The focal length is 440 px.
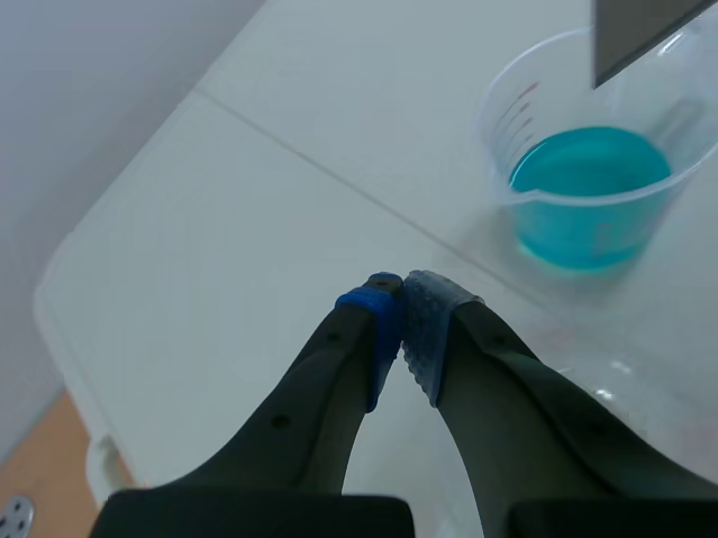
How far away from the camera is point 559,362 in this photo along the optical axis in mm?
224

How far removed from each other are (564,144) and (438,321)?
19.2cm

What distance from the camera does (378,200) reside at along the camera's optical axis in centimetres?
31.4

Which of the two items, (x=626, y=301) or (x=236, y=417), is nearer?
(x=626, y=301)

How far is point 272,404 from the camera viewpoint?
0.072 m

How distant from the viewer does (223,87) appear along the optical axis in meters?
0.448

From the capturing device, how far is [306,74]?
402 mm

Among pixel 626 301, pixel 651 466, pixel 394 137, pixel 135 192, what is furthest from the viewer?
pixel 135 192

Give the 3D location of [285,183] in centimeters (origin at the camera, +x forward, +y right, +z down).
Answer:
(36.0, -5.9, -6.9)

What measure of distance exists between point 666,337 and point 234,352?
26.1 centimetres

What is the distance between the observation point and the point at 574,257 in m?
0.223

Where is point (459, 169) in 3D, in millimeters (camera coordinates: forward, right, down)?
(297, 67, -67)

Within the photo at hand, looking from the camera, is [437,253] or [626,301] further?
[437,253]

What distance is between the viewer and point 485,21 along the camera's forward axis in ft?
1.109

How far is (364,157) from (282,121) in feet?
0.331

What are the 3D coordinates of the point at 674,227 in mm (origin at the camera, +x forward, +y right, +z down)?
(226, 164, -22)

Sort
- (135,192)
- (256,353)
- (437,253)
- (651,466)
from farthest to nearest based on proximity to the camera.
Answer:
(135,192), (256,353), (437,253), (651,466)

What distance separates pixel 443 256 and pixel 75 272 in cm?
36.3

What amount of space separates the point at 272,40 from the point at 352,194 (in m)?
0.224

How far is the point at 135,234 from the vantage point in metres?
0.416

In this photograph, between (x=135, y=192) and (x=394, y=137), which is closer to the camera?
(x=394, y=137)

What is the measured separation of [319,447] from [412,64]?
346 mm

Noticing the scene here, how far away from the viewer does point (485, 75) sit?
31.8 cm
